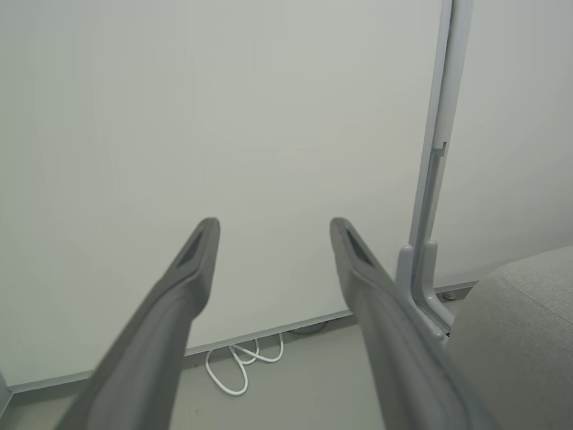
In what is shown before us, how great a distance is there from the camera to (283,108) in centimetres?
54.2

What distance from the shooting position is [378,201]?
2.248 feet

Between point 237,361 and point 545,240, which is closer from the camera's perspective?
point 237,361

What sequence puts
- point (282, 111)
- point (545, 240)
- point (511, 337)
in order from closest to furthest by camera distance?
point (511, 337) < point (282, 111) < point (545, 240)

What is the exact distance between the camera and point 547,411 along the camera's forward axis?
36.9 centimetres

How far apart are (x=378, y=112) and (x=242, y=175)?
0.314 m

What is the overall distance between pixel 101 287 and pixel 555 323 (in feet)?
2.418

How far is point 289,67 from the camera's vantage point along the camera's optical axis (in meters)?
0.518

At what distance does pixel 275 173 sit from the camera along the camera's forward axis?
1.912 ft

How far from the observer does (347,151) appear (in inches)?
24.17

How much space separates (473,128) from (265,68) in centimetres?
52.6

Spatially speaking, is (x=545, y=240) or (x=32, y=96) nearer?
(x=32, y=96)

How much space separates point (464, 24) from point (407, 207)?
41.1 centimetres

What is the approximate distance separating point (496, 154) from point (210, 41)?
737 millimetres

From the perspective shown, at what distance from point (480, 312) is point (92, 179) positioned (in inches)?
27.08

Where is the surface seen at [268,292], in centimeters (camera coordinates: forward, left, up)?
(68.3, 3.9, -18.0)

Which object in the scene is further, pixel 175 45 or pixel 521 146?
pixel 521 146

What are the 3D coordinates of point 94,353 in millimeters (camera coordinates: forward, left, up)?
(602, 401, -291)

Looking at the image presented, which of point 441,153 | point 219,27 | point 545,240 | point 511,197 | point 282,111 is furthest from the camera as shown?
point 545,240

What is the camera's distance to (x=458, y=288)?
0.899 meters

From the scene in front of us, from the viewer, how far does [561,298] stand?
0.396 m

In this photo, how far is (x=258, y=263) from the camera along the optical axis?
0.646 m

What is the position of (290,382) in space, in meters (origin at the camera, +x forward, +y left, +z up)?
(0.677, -0.010, -0.385)
